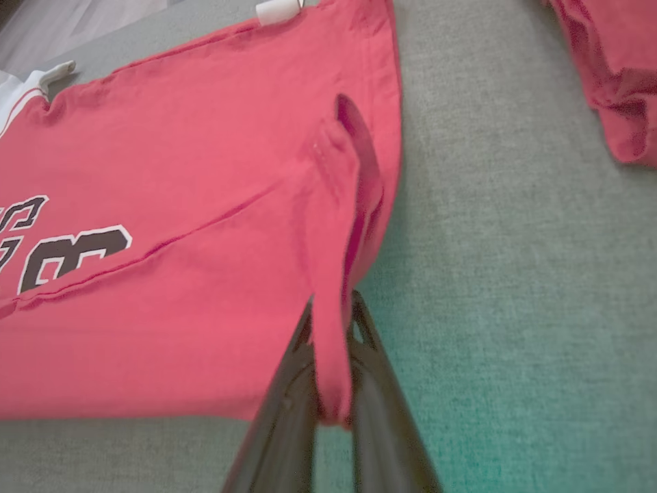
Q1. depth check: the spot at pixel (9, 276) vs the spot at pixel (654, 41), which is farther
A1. the spot at pixel (9, 276)

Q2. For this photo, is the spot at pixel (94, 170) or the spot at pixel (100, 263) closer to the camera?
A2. the spot at pixel (100, 263)

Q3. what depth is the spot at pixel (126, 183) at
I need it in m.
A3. 0.194 meters

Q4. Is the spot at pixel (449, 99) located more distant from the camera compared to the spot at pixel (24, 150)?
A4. no

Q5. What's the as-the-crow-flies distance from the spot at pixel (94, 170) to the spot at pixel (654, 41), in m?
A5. 0.276 meters

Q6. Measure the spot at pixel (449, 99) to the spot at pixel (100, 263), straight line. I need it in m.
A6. 0.189 meters

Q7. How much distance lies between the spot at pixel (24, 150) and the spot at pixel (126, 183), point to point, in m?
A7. 0.119 meters

